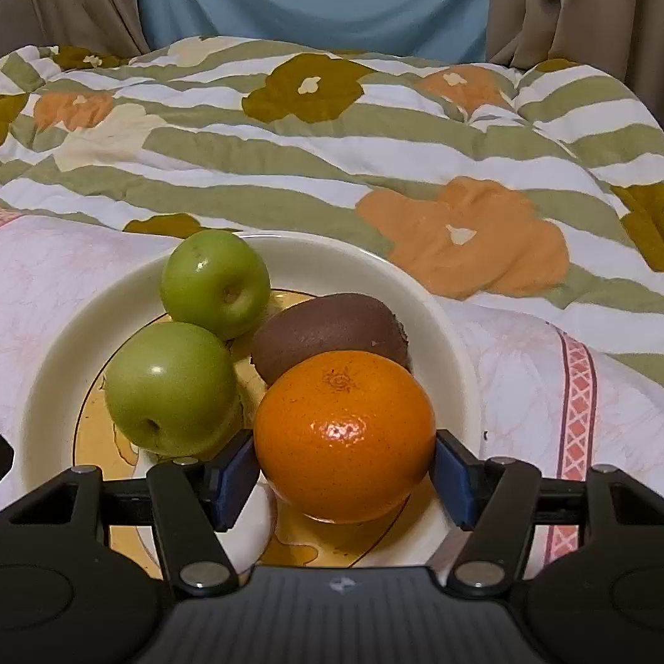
Input: After flipping this image so left swaps with right, is the fruit bowl at pixel <63, 430> on the left or right?
Output: right
Input: Where would you grab the fruit bowl at pixel <63, 430>, its right or left side, to pull it out toward the nearest side edge of the image?
Output: left
